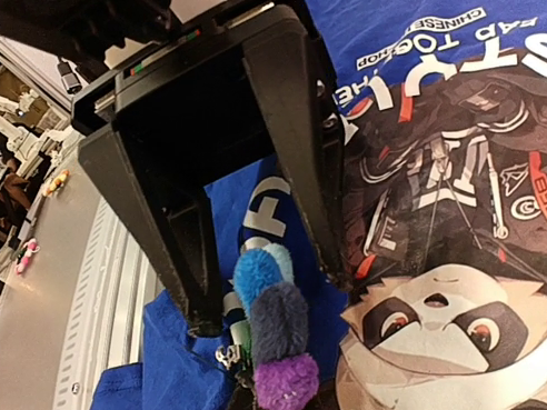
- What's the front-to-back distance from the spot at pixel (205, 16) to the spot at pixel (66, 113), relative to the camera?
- 565 mm
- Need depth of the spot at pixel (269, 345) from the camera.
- 75 mm
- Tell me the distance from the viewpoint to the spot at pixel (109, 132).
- 120 mm
